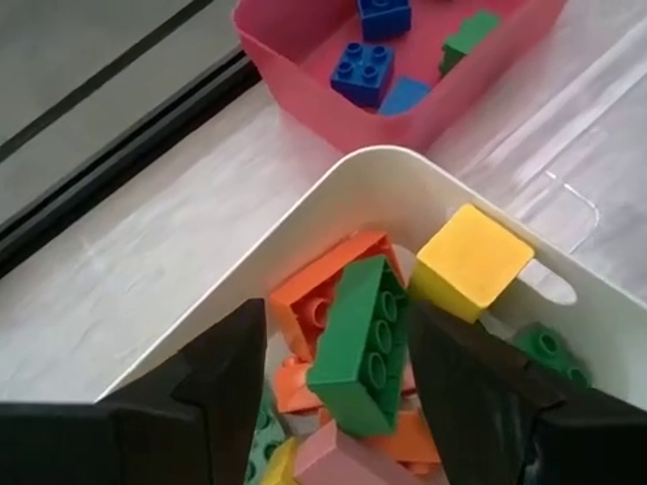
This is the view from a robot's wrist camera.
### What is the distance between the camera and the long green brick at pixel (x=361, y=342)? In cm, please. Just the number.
15.3

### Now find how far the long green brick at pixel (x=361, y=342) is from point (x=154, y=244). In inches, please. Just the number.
6.8

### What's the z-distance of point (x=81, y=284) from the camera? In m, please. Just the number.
0.266

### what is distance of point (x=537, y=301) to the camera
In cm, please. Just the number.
18.1

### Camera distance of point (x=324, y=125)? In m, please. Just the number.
0.263

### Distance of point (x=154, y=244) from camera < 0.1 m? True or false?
False.

